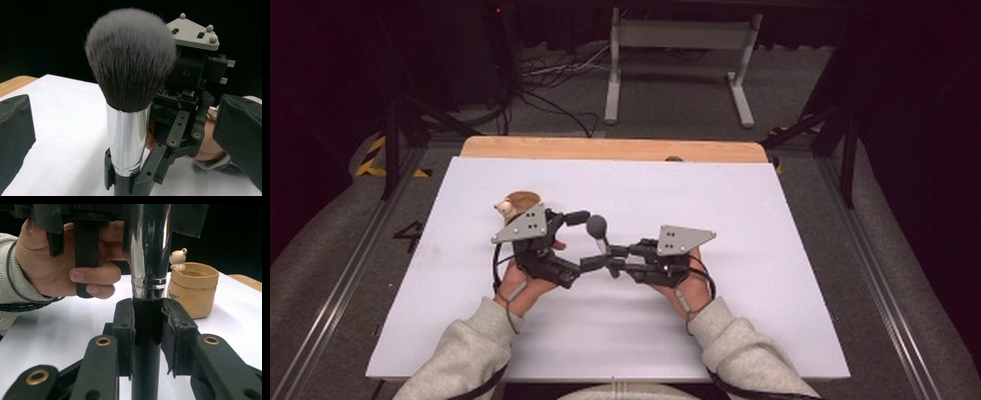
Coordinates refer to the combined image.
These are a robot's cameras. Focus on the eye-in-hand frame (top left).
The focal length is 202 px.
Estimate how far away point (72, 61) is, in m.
1.08
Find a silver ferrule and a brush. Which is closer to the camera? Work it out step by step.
Silver ferrule: pixel (126, 139), depth: about 9.4 cm
Brush: pixel (131, 59), depth: about 6.4 cm
Comparison: 6.4 < 9.4
Closer to the camera: brush
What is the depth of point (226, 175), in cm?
29.6
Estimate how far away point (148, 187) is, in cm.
12.4
